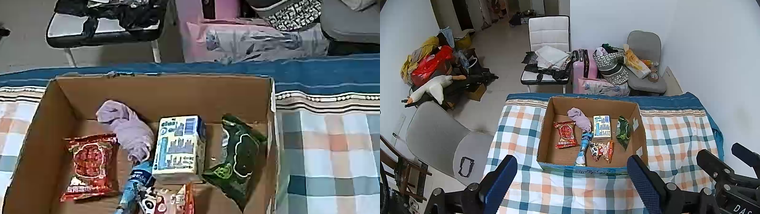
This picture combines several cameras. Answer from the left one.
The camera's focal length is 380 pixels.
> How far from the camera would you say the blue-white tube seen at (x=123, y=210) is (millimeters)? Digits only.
495
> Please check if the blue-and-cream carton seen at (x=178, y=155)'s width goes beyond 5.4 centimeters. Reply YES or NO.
YES
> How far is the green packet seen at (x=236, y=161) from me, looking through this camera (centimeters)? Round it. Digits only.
49
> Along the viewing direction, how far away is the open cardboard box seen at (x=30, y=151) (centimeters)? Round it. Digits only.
48
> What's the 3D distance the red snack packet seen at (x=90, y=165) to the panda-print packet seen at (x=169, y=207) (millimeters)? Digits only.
150
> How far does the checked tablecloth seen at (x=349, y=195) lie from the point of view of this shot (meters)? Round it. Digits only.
0.52
